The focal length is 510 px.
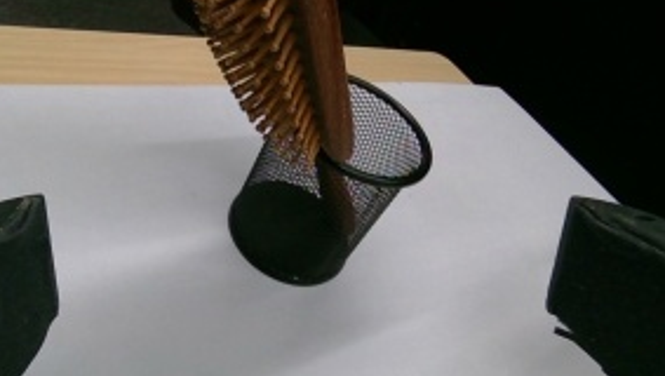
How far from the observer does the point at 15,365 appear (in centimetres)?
7.0

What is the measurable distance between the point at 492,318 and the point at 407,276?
68 mm

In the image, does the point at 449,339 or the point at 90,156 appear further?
the point at 449,339

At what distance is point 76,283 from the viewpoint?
244 mm

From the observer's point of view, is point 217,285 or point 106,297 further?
point 217,285

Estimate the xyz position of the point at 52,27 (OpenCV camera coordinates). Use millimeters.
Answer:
(-799, -462, 1390)

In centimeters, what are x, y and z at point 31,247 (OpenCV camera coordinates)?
(-4.5, 0.9, 7.2)

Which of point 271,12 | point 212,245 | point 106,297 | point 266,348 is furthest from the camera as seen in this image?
point 212,245

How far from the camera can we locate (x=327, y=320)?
303 millimetres

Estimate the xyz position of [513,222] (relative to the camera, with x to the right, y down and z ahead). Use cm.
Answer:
(15.8, 3.1, 47.3)

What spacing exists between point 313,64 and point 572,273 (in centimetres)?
11.1

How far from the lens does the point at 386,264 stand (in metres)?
0.361

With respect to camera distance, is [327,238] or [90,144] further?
[90,144]

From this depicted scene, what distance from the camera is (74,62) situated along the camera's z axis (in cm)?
38.6

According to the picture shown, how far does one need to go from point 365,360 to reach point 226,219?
0.395 ft

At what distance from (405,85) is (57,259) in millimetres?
410

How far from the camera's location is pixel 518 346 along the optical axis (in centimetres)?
36.4

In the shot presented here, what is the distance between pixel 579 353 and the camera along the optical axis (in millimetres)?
388

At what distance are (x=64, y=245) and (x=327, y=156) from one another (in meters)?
0.148

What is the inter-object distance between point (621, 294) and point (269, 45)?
12.3 cm

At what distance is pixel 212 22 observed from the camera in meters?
0.171

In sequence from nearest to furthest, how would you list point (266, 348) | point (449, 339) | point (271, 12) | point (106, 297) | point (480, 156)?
point (271, 12), point (106, 297), point (266, 348), point (449, 339), point (480, 156)

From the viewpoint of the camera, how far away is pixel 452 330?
0.346 meters
